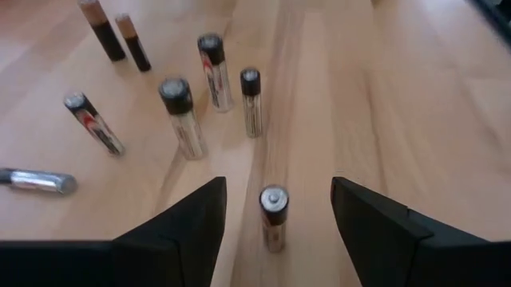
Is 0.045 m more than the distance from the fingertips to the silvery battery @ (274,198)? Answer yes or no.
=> Yes.
